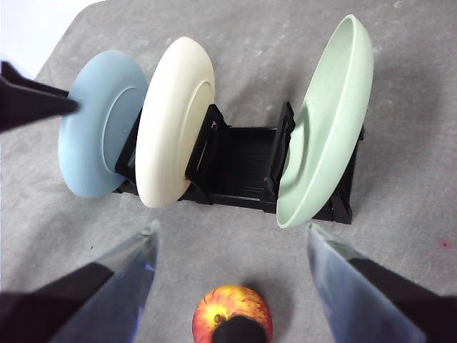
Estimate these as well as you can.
Query: Along whichever side is longest, how long is the blue plate seen at column 110, row 87, in centimeters? Number only.
Result: 17.9
Query: Tell me the distance from the viewpoint to the apple seen at column 227, row 301. In centimeters, please. Number only.
Result: 29.5
Query: What is the depth value of the blue plate seen at column 110, row 87, in centimeters? Number only.
Result: 37.2
Query: Depth to the green plate seen at column 350, row 57, please. In centimeters, please. Number only.
Result: 21.6
